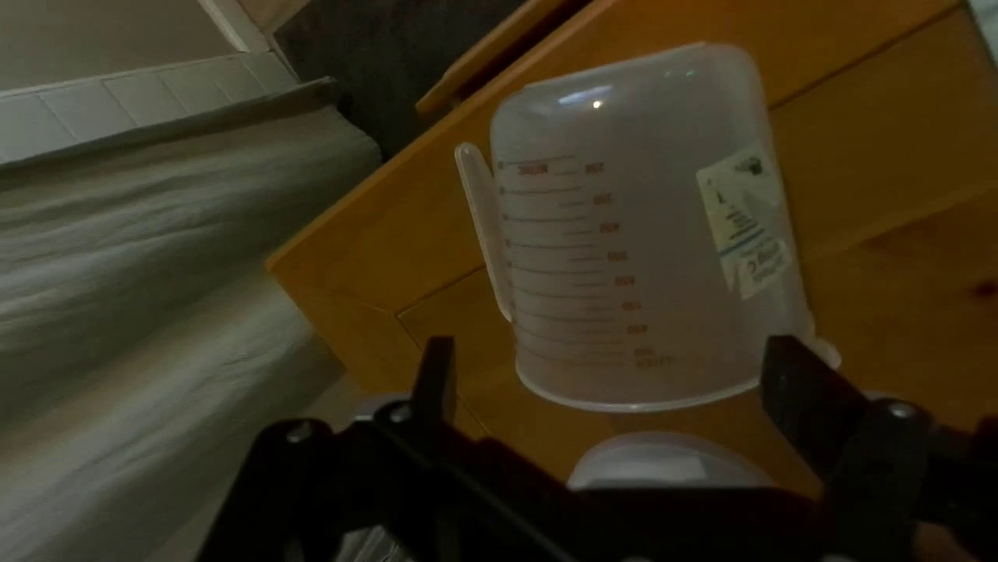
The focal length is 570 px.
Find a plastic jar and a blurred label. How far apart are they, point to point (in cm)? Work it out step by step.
Plastic jar: pixel (640, 313), depth ≈ 20.8 cm
Blurred label: pixel (745, 222), depth ≈ 20.2 cm
Offset in the image plane ≈ 4.8 cm
Depth offset = 20.8 − 20.2 = 0.6 cm
Total distance = √(offset in the image plane² + depth offset²) = √(4.8² + 0.6²) = 4.8 cm
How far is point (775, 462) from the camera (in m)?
0.366
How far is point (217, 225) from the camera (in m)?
0.931
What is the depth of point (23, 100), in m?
0.853
